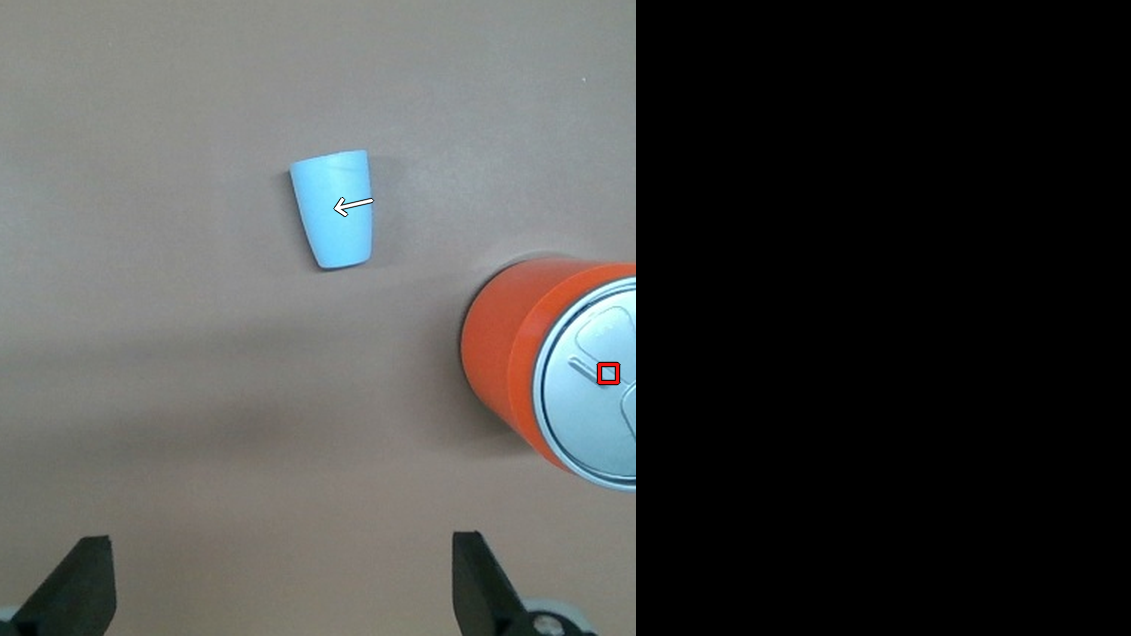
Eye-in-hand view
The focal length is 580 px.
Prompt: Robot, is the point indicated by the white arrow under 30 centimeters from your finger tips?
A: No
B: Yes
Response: A

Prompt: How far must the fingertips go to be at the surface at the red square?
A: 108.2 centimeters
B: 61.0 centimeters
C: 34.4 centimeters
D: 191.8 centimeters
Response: C

